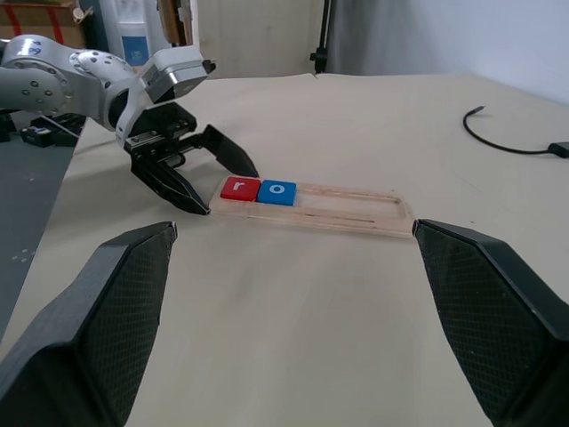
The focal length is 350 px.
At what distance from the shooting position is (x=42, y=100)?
29.5 cm

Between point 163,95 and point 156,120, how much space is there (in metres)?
0.041

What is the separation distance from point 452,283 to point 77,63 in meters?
0.341

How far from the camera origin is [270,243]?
286 mm

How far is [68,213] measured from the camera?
12.27 inches

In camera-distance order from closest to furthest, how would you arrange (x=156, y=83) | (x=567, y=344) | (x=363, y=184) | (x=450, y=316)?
(x=567, y=344), (x=450, y=316), (x=156, y=83), (x=363, y=184)

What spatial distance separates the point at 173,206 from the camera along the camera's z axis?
0.317 m

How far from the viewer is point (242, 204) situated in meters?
0.319

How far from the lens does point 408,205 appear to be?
1.097 feet

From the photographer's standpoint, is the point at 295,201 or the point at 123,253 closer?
the point at 123,253

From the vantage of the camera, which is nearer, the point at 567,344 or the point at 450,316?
the point at 567,344

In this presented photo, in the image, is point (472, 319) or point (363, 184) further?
point (363, 184)

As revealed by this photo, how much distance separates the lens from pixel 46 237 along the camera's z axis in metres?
0.283

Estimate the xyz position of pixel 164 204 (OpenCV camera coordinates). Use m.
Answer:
(-0.106, -0.008, 0.320)

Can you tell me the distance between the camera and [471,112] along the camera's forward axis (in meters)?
0.574

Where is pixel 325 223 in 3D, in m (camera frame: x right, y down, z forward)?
(0.040, 0.009, 0.307)

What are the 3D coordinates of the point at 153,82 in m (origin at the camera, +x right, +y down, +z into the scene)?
(-0.097, -0.101, 0.268)

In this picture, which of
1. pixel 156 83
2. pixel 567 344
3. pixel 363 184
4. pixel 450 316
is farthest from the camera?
pixel 363 184

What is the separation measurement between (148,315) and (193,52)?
0.247m

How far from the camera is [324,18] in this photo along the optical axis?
1.018m

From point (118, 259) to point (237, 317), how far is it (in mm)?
164

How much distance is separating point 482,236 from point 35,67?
0.342 m

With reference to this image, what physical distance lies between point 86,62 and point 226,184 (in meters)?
0.161
